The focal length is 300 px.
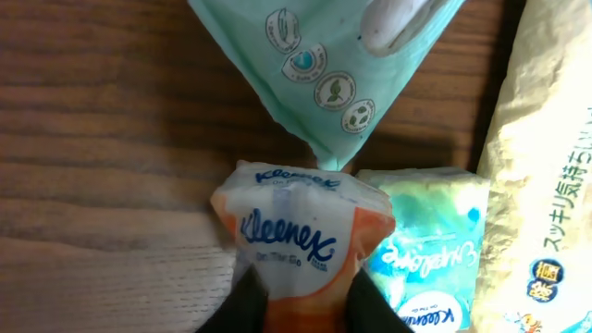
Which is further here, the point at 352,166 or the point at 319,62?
the point at 352,166

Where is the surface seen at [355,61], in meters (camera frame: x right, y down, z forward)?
(0.018, -0.033, 0.094)

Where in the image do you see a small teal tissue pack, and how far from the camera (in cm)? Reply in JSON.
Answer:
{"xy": [430, 230], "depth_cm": 12.0}

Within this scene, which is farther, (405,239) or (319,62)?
(405,239)

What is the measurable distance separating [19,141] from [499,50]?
21.2 cm

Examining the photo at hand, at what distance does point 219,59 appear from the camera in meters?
0.12

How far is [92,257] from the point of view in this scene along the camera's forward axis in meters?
0.13

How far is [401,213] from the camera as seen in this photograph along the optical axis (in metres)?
0.12

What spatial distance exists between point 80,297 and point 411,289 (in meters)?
0.14

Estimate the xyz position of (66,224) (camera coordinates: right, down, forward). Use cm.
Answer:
(-9.5, 2.4, 12.2)

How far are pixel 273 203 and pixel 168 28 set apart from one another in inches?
3.42

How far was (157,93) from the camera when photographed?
0.12 metres

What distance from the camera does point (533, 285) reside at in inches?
5.04

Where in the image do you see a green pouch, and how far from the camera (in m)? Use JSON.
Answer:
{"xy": [323, 75], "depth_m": 0.094}

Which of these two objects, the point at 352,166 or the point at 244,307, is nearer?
the point at 244,307

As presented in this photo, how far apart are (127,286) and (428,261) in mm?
131

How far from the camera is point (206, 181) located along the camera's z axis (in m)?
0.13

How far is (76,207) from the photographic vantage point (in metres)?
0.12

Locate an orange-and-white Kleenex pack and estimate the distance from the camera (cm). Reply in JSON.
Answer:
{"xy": [298, 235], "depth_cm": 7.2}

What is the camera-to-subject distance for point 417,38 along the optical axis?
0.10 m
